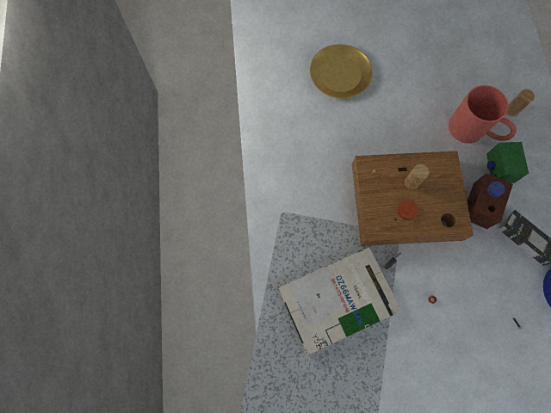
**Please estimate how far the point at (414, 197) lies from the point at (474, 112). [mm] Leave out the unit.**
252

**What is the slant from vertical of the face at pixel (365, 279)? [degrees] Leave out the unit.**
90

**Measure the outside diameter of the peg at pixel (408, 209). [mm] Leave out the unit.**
37

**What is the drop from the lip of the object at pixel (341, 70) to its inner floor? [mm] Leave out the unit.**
11

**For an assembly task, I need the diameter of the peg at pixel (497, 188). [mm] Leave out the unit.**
26

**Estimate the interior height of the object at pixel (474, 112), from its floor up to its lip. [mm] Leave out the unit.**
93

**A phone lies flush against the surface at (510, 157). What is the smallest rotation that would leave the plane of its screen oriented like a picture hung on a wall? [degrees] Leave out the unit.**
90

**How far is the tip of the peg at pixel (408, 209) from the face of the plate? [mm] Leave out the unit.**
7

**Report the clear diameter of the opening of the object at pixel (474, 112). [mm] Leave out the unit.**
73

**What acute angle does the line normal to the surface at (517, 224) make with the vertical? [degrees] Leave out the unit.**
31

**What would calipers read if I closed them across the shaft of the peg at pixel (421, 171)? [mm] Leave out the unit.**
27

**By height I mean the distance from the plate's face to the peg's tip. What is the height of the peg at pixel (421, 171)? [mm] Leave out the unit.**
58

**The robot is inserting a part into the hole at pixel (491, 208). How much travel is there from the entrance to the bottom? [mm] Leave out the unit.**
18

